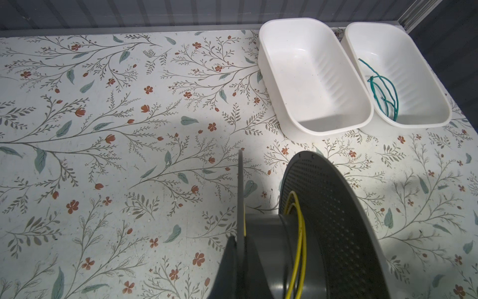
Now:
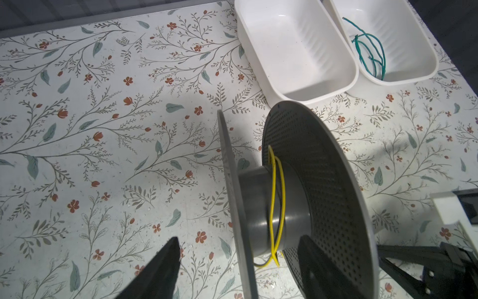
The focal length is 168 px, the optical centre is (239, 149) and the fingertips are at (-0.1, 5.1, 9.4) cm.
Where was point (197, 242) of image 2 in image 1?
[194, 264]
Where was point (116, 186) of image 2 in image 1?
[119, 191]
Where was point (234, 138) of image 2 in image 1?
[244, 159]
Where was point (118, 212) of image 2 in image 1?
[116, 220]
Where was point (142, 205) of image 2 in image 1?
[142, 216]
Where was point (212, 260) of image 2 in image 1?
[207, 287]
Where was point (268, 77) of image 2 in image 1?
[285, 104]
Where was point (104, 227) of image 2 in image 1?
[100, 234]
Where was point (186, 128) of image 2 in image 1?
[197, 142]
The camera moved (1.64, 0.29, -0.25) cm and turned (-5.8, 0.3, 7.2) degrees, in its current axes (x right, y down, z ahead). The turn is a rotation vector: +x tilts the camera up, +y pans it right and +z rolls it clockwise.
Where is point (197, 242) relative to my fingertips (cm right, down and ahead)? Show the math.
In image 1: (194, 264)
Lens distortion: small, but non-square pixels can throw off triangulation
Depth ≈ 25.6 cm
Right of the camera ≈ -6.4 cm
Down from the camera ≈ 13.2 cm
Offset = (right, down, depth) - fingertips = (-6.4, 13.2, 25.6) - (-0.1, 5.1, 9.4) = (-6.3, 8.1, 16.2) cm
Between the fingers? no
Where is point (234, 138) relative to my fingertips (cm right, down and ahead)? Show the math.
In image 1: (244, 159)
Lens distortion: small
Without the rotation = (244, 159) rotated by (5.8, -0.3, -7.2) degrees = (243, 141)
Shift in x = 243 - 234 = 9 px, too small to triangulate
Depth ≈ 30.3 cm
Right of the camera = (x - centre x) · depth / focal length = (234 - 239) · 30.3 / 168 = -0.9 cm
Down from the camera = (y - centre y) · depth / focal length = (138 - 149) · 30.3 / 168 = -2.0 cm
Offset = (right, down, depth) - fingertips = (-0.9, -2.0, 30.3) - (-0.1, 5.1, 9.4) = (-0.8, -7.1, 20.9) cm
Between the fingers? no
